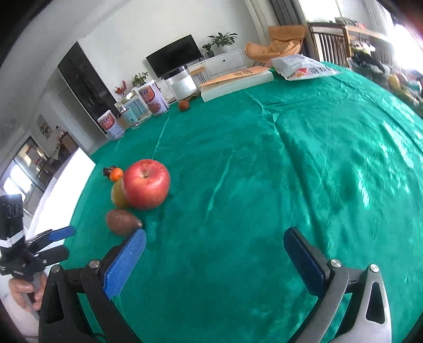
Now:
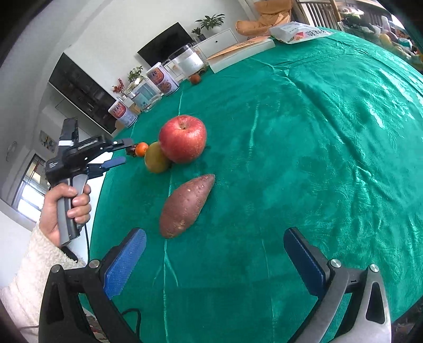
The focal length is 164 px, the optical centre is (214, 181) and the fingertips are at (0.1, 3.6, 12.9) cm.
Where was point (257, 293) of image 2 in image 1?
out of view
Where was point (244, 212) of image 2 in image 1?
[187, 278]
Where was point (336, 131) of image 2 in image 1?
[308, 208]
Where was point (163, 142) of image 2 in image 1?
[125, 186]
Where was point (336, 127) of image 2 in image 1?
[309, 203]
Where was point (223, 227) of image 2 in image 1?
[165, 286]
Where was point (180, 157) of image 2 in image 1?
[139, 206]
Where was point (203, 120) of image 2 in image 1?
[175, 161]
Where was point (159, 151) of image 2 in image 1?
[123, 191]
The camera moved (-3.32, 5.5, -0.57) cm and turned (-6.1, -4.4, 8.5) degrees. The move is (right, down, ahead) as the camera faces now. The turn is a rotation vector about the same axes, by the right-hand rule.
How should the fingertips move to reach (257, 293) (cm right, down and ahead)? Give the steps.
In image 1: out of view, so can't triangulate
Estimated depth ≈ 11.3 cm
Right of the camera ≈ 3.7 cm
Down from the camera ≈ 9.6 cm
From the fingertips = (right, down, depth) - fingertips = (3.7, 9.6, 11.3) - (0.1, 3.6, 12.9) = (3.6, 6.0, -1.6) cm
Would the fingertips close on that exact spot? no
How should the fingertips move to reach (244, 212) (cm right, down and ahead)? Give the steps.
In image 1: (187, 278)
Lens distortion: too large to triangulate
Estimated depth ≈ 15.9 cm
Right of the camera = (x - centre x) * depth / focal length = (244 - 214) * 15.9 / 164 = 2.9 cm
Down from the camera = (y - centre y) * depth / focal length = (212 - 181) * 15.9 / 164 = 3.0 cm
From the fingertips = (right, down, depth) - fingertips = (2.9, 3.0, 15.9) - (0.1, 3.6, 12.9) = (2.8, -0.6, 3.0) cm
Would the fingertips close on that exact spot? no
